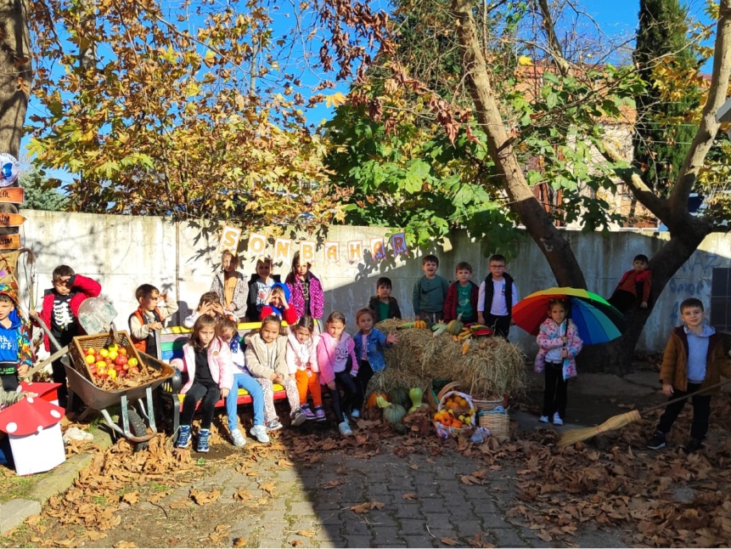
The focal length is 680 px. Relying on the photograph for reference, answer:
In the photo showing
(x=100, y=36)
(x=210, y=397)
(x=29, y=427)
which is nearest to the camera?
(x=29, y=427)

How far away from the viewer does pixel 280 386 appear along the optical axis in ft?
22.9

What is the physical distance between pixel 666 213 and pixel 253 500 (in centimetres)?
739

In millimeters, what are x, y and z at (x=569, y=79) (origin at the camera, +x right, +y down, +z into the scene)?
(2832, -2709, 9468)

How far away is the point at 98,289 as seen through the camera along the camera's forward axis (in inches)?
284

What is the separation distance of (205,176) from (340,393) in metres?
3.84

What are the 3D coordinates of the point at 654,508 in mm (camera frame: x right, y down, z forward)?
(2116, 1715, 5001)

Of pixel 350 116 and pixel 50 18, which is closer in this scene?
pixel 50 18

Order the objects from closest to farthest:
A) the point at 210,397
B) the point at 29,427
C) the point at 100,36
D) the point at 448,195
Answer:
the point at 29,427 → the point at 210,397 → the point at 100,36 → the point at 448,195

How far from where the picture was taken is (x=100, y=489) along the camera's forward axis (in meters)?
5.25

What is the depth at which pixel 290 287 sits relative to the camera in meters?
8.62

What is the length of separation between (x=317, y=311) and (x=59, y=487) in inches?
163

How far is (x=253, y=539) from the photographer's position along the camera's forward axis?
4502 mm

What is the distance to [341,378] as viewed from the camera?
720 centimetres

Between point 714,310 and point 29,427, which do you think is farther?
point 714,310

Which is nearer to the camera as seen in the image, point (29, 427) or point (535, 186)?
point (29, 427)

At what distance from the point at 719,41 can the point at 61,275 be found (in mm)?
8539

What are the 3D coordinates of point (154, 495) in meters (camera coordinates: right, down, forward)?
(-1.62, 1.70, 5.19)

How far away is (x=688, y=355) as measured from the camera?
649cm

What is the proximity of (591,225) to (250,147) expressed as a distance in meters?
5.15

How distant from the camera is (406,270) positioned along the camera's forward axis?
10095 millimetres

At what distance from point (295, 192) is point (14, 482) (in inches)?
217

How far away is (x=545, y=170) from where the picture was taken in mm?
10161
